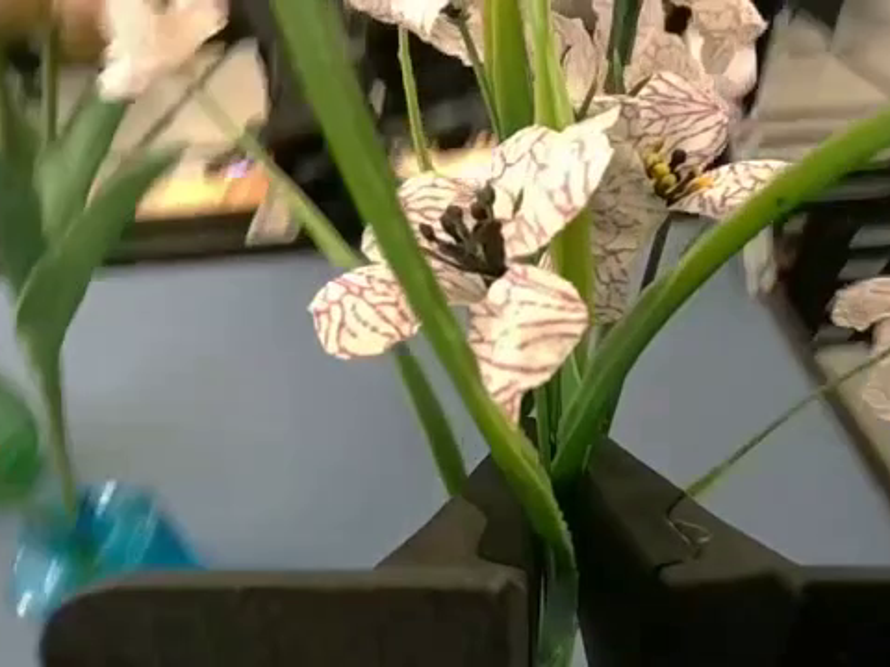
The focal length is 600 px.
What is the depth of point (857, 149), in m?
0.072
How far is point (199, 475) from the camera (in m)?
0.391
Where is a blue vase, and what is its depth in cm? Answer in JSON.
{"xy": [117, 538], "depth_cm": 26.5}
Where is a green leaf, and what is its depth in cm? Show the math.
Pixel: (73, 156)
Edges: (42, 225), (99, 98)
Size in pixels = √((99 - 42)² + (225 - 98)²) = 139 px
Real size ≈ 4.8 cm
Distance from the camera = focal length · real size / size in pixels = 600 · 4.8 / 139 = 20.7 cm
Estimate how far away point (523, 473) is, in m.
0.078
